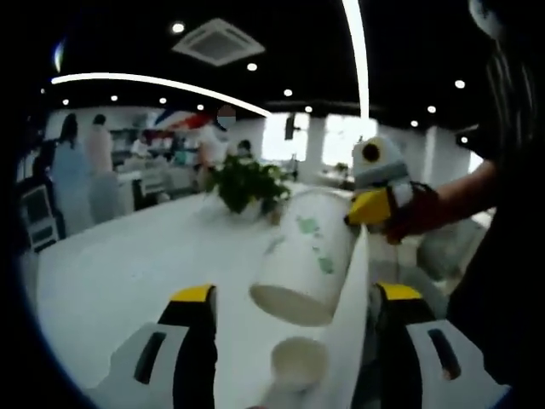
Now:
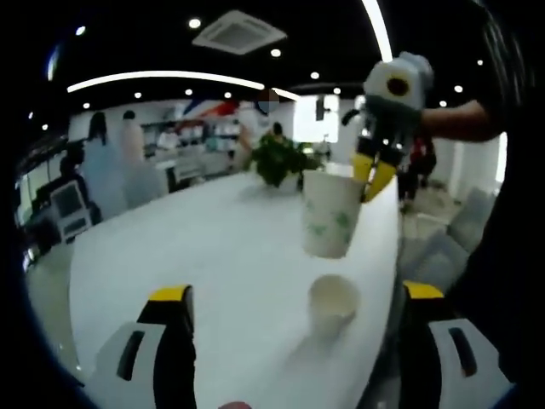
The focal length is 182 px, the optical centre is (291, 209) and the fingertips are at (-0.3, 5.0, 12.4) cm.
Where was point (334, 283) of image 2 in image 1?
[300, 346]
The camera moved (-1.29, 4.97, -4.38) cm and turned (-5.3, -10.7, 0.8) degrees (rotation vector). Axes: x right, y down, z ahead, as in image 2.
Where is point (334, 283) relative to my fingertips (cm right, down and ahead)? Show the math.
Match in image 1: (300, 346)
Lens distortion: too large to triangulate
Depth ~ 24.1 cm
Right of the camera ~ 6.2 cm
Down from the camera ~ 10.6 cm
From the fingertips = (right, down, depth) - fingertips = (6.2, 10.6, 24.1) - (-0.3, 5.0, 12.4) = (6.5, 5.6, 11.7) cm
Between the fingers? no
